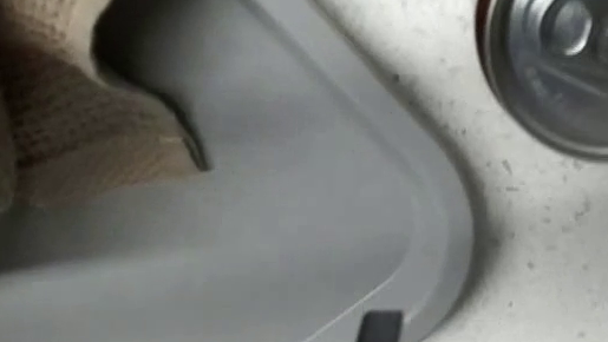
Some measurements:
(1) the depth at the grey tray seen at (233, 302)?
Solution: 0.320 m from the camera.
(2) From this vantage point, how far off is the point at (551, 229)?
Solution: Looks like 0.296 m.
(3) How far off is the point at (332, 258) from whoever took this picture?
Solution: Close to 0.308 m.
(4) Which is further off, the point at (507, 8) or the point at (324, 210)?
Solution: I'd go with the point at (324, 210).
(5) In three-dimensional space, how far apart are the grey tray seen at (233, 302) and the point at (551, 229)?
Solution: Somewhere around 0.118 m.
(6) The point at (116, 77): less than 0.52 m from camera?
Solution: yes
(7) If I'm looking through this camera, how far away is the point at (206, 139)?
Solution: Estimated at 0.294 m.
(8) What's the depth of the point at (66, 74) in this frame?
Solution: I'd say 0.277 m.
